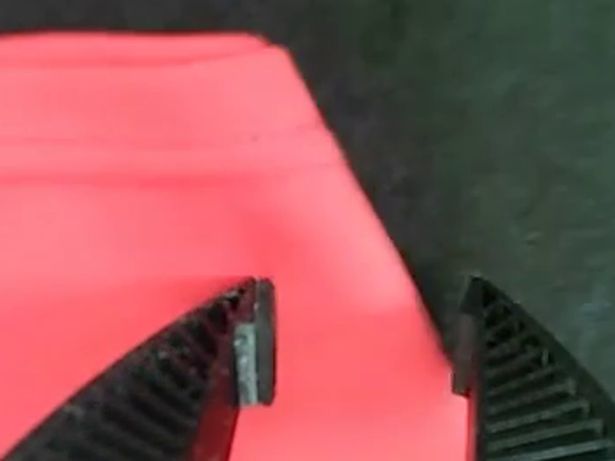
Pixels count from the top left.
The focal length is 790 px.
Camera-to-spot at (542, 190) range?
about 13.7 cm
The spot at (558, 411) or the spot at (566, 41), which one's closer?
the spot at (558, 411)
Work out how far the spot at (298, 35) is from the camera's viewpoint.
about 12.8 cm
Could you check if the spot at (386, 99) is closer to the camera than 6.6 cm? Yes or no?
no
